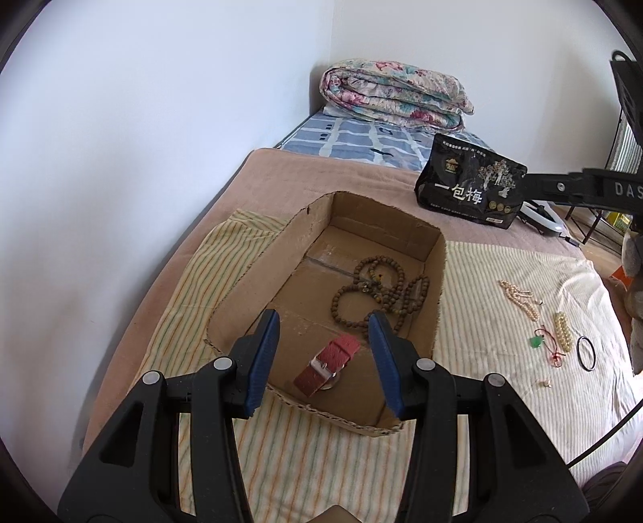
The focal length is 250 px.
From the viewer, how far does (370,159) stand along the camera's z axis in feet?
2.079

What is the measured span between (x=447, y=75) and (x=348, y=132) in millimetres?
628

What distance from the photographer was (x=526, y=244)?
412 millimetres

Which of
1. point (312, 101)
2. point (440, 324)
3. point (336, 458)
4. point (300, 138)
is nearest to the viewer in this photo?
point (336, 458)

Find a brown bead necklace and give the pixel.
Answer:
(382, 292)

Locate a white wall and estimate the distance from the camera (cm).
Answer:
(141, 161), 23.6 cm

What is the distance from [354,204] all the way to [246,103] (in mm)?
371

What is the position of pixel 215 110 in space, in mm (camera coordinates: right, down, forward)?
(-194, -259, 364)

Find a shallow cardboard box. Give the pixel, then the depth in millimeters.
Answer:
[437,282], 248 millimeters

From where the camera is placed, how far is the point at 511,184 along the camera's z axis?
1.293ft

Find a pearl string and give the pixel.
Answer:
[521,300]

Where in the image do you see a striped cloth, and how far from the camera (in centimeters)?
(502, 258), 36.4 centimeters

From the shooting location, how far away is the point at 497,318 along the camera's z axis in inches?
10.69

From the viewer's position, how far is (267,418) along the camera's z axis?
0.184m

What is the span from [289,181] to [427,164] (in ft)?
0.902

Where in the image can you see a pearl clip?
[563,332]

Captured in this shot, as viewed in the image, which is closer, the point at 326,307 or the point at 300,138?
the point at 326,307

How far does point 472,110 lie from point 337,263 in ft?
3.804

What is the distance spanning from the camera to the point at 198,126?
1.101 ft

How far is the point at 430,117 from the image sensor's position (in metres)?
0.971

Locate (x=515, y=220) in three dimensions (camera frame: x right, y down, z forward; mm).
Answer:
(483, -85, 480)

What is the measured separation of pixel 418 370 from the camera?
0.070 m

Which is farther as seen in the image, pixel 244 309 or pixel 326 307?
pixel 326 307
